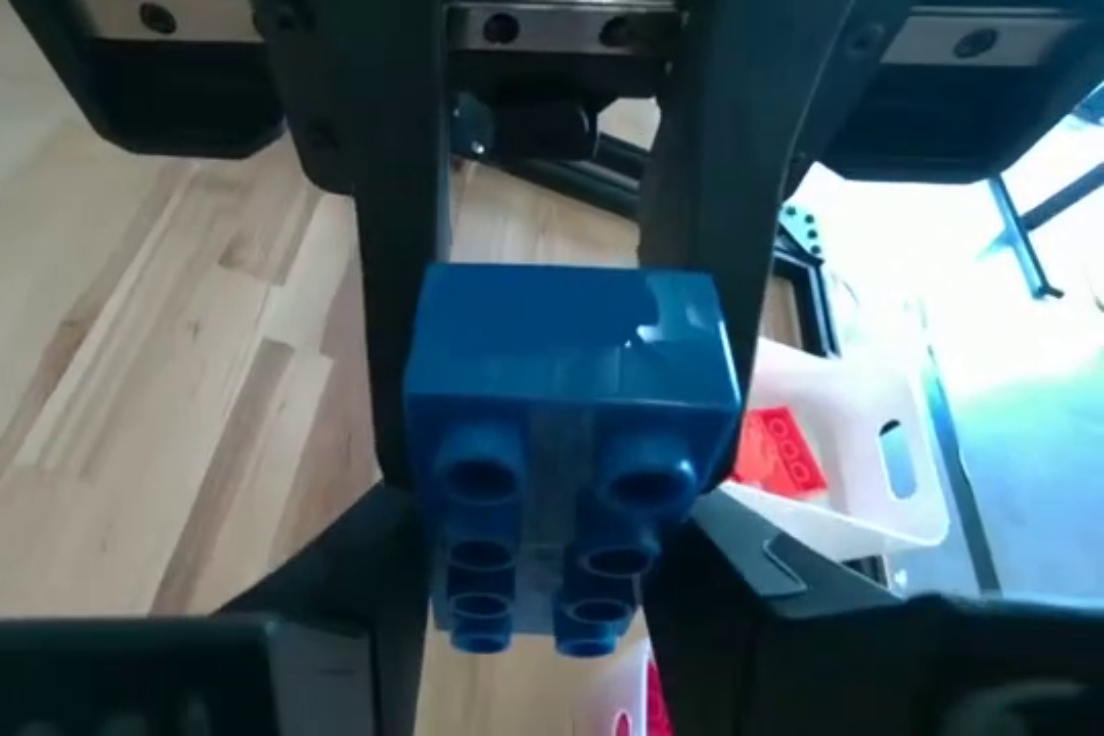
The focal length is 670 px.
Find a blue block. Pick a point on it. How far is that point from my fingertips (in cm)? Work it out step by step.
Where the fingertips would meet: pixel (526, 483), depth ≈ 10.9 cm
Blue block: pixel (575, 397), depth ≈ 6.6 cm
Forward = object depth − fingertip depth = 6.6 − 10.9 = -4.3 cm
Right of the fingertips ≈ 0.1 cm
Down from the fingertips ≈ -1.6 cm
Straight-line distance = √(forward² + right² + down²) = √((-4.3)² + 0.1² + (-1.6)²) = 4.6 cm
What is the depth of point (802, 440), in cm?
45.7
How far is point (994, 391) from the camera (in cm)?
215.0
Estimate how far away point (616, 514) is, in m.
0.08
